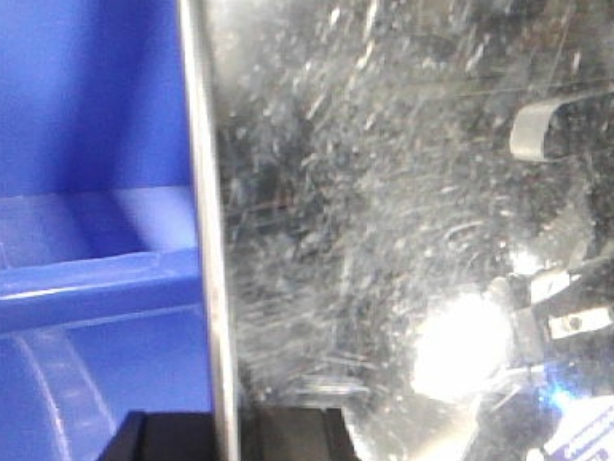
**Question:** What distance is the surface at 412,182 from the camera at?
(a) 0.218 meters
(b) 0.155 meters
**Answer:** (b)

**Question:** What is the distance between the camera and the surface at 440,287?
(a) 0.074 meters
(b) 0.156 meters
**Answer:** (b)

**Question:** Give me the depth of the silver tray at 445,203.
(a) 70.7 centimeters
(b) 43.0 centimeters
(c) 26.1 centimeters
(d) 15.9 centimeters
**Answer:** (d)

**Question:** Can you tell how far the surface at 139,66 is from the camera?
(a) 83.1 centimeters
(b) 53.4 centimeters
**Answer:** (b)

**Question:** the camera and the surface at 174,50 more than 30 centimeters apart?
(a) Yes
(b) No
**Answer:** (a)

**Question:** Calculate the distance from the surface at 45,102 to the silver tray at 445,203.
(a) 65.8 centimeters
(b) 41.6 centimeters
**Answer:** (b)

